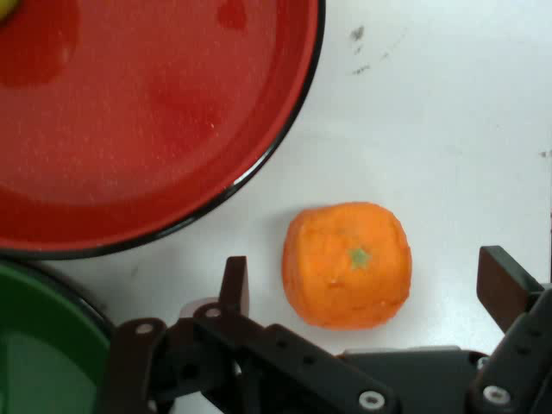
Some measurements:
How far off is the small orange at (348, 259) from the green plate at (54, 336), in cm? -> Roughly 13.7 centimeters in a straight line.
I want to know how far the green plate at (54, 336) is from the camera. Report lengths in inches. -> Close to 9.4 inches.
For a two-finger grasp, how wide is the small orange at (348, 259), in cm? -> Something like 5.7 centimeters.
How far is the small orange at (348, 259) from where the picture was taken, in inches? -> That's 8.3 inches.
